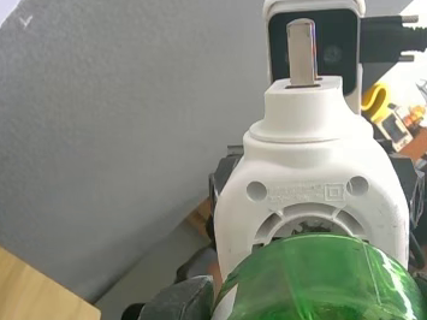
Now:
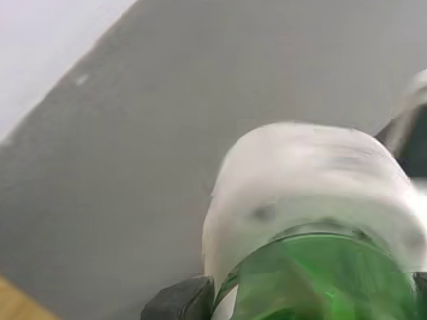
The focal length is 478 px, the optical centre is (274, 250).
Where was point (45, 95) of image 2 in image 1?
out of view
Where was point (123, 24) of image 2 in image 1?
out of view
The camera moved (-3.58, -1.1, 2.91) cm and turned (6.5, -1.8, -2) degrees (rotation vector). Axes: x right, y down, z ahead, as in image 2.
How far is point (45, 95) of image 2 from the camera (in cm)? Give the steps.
Match in image 1: out of view, so can't triangulate
Depth by eye ≈ 55.9 cm
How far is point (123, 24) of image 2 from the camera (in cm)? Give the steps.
Match in image 1: out of view, so can't triangulate
Depth by eye ≈ 53.7 cm
